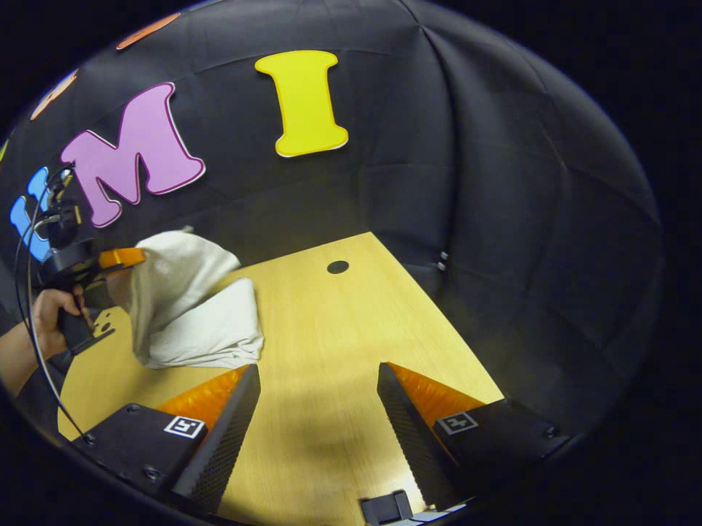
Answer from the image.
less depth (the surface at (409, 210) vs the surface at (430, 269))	the surface at (409, 210)
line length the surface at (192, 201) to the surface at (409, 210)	57.7cm
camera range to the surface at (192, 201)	43.6cm
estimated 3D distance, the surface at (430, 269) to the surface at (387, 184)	37.0cm
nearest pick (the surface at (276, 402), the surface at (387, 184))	the surface at (276, 402)
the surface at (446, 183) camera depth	58.8cm
